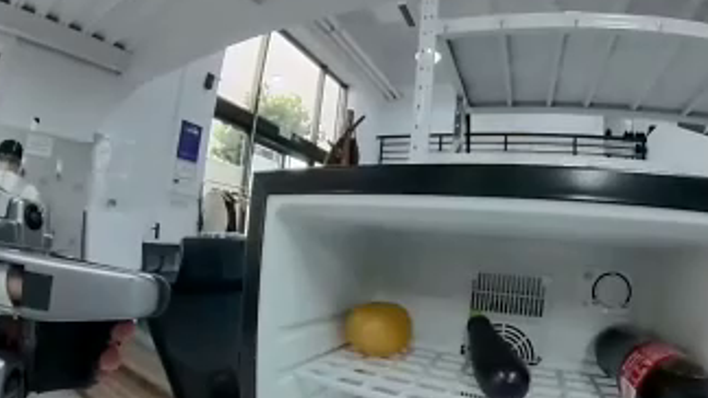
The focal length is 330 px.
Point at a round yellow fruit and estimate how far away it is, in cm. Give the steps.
Location: (376, 329)
Edges: (341, 330), (411, 330)
Size in the image = 411 - 341 = 70 px
Actual size ≈ 7.3 cm
Depth = focal length × actual size / size in the image = 330 × 7.3 / 70 = 34.4 cm
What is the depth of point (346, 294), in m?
0.370
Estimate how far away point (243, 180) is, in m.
4.414
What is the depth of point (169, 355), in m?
0.802
